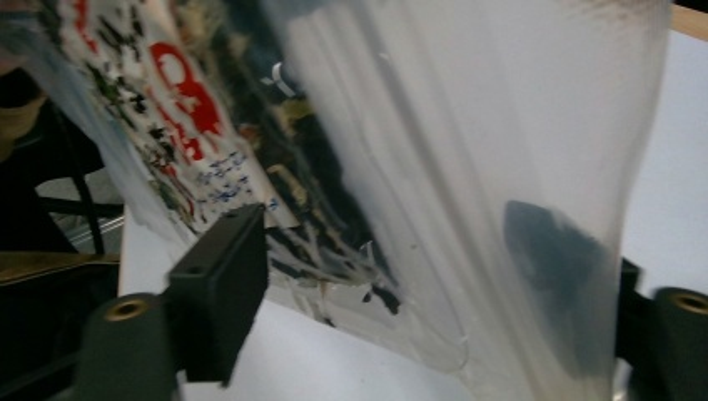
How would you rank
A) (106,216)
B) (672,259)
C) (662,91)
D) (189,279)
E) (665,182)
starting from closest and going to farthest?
(189,279)
(672,259)
(665,182)
(662,91)
(106,216)

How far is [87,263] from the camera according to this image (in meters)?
0.419

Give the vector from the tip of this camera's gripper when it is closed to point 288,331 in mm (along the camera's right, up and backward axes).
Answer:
(-48, -70, -105)

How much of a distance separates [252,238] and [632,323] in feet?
0.263

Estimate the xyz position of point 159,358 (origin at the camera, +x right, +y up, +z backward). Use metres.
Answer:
(-0.029, -0.023, -0.054)

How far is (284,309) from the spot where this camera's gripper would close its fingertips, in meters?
0.140

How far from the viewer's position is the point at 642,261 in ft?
0.644

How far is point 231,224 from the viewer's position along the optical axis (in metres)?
0.089

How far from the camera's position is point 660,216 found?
21.0cm

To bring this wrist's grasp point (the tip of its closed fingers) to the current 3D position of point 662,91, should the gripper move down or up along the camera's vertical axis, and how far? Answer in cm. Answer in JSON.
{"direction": "up", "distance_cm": 9.2}

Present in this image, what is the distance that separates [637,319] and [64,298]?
1.520ft

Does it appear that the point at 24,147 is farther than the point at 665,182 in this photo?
Yes

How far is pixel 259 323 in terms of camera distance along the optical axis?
22.5 cm

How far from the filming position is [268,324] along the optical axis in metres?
0.224

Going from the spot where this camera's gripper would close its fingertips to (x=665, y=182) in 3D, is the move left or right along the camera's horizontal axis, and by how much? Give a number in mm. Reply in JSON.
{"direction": "right", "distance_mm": 185}

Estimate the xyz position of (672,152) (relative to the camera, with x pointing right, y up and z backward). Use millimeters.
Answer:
(209, 32, -236)

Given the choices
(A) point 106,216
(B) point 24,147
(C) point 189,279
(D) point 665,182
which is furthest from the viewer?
(A) point 106,216

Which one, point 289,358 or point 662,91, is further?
point 662,91

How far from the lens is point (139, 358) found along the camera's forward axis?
54 millimetres

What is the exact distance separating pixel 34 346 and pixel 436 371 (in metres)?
0.316

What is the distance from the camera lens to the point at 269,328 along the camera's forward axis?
8.73 inches

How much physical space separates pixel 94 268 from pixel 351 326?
369 millimetres

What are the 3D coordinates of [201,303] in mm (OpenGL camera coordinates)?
(-28, -19, -67)

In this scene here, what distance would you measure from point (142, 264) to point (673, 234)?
35.4 centimetres

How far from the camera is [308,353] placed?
0.206 meters
